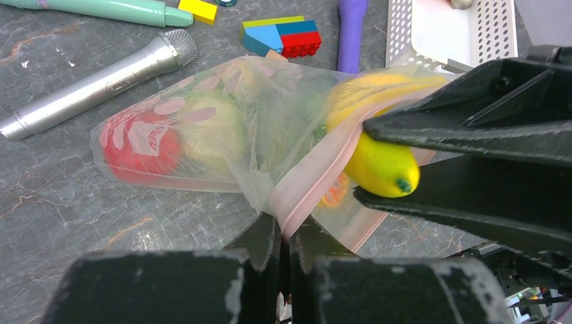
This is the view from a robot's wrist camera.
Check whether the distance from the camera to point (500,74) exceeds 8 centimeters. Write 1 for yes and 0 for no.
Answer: 1
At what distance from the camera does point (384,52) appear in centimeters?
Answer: 51.1 centimeters
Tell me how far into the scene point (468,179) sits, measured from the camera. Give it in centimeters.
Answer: 13.7 centimeters
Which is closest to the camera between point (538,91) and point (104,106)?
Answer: point (538,91)
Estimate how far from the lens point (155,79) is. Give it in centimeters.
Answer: 38.9 centimeters
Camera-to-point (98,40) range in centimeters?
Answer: 37.9 centimeters
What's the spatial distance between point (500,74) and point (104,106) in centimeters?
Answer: 40.4 centimeters
